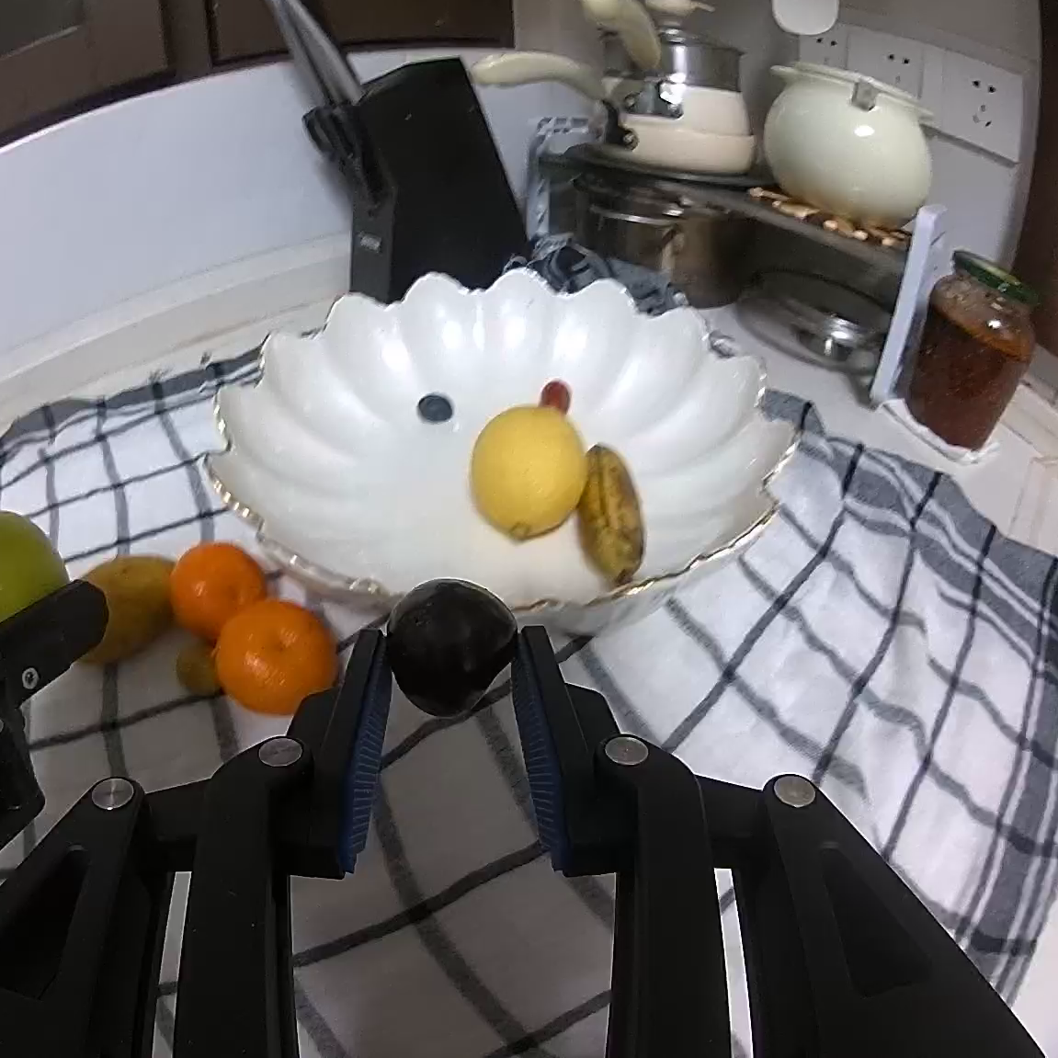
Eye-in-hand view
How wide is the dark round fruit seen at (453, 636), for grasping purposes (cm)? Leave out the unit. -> 2.5
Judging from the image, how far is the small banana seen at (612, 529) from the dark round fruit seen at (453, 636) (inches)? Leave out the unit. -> 5.5
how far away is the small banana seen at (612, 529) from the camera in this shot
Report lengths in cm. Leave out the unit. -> 23.1
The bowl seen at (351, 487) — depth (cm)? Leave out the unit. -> 30.7
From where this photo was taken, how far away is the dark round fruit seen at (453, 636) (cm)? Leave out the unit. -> 11.0
